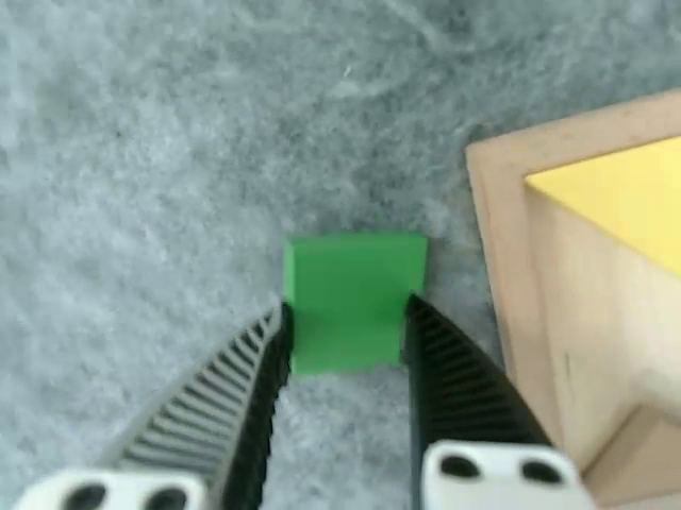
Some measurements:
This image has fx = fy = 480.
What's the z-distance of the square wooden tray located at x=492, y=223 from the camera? 0.112 m
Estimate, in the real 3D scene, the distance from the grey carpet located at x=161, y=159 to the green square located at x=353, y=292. 0.055 m
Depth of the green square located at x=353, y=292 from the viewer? 0.110 m
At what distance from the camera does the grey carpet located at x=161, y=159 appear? 0.112 m
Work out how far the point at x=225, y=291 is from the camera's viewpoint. 0.122 m
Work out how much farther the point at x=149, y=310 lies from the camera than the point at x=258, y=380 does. 0.029 m
